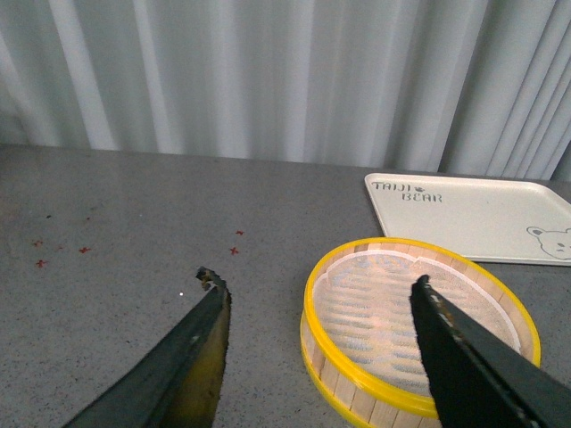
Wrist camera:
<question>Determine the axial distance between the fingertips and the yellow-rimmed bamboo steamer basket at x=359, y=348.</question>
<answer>15.8 cm.</answer>
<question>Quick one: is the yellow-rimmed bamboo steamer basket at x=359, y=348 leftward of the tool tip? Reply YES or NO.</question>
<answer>NO.</answer>
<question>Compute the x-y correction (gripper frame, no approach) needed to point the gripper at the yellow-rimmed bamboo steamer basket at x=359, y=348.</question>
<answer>Right 6.4 cm; down 21.1 cm.</answer>
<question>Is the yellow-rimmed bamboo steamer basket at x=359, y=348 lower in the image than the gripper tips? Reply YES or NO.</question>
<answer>YES.</answer>
